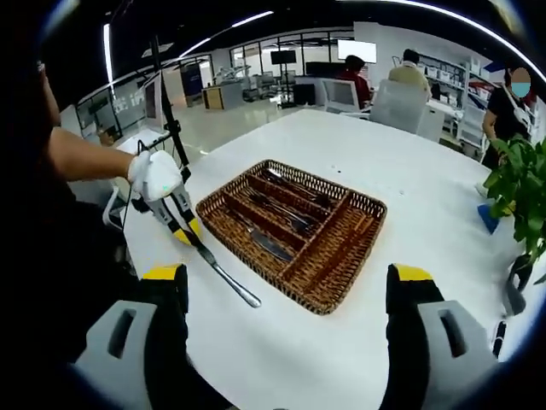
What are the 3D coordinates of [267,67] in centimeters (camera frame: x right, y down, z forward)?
(-47.6, -404.8, 487.5)

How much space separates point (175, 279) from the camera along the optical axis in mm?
80

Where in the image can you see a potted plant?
(520, 188)

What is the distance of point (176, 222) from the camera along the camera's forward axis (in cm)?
29.7

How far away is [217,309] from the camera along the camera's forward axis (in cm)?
24.7

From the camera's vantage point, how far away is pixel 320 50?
4.04 m

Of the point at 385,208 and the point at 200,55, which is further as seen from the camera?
the point at 200,55

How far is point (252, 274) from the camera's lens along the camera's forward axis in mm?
305

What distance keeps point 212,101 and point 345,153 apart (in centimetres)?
501.3

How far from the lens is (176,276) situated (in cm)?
8.4

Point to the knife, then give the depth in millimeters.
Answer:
[229, 280], 294 millimeters

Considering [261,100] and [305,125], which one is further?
[261,100]

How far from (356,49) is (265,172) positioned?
323.1 cm

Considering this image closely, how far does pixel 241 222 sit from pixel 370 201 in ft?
0.96

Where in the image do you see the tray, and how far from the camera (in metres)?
[373, 224], 0.358 metres

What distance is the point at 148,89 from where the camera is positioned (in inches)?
21.61

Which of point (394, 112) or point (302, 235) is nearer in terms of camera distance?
point (302, 235)

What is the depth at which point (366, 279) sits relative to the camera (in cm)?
27.4

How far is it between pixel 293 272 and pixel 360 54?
134.61 inches

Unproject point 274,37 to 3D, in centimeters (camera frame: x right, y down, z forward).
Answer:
(-24.6, -490.4, 414.9)
